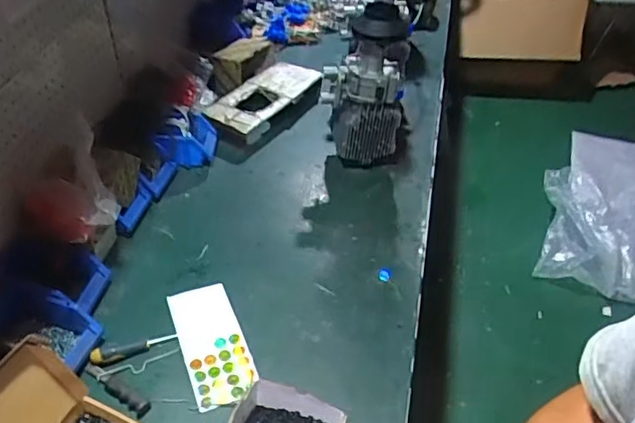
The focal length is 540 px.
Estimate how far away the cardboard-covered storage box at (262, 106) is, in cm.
139.4
